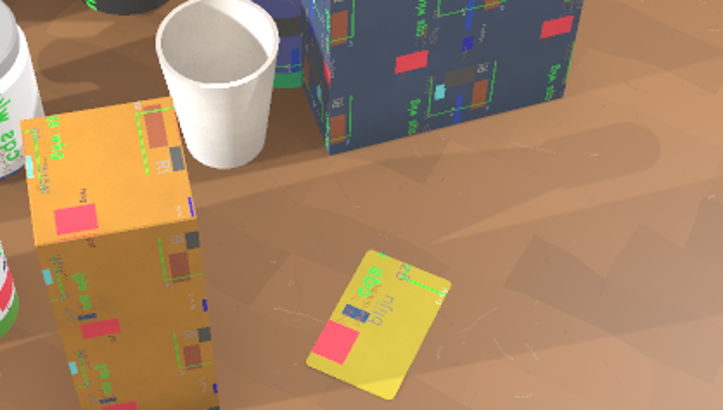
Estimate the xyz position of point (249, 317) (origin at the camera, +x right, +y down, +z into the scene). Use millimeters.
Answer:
(-64, 64, 860)

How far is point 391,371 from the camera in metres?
0.84

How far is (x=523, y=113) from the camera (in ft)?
3.12

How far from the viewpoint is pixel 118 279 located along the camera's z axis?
2.279 feet

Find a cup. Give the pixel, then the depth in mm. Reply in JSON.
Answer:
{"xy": [217, 56], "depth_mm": 911}

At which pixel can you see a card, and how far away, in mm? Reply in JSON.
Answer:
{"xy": [379, 324], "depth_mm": 859}

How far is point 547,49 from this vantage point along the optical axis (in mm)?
910

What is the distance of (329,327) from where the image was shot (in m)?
0.86

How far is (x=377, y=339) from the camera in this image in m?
0.85

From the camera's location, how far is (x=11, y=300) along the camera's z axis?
0.84 metres

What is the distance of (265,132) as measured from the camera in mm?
920
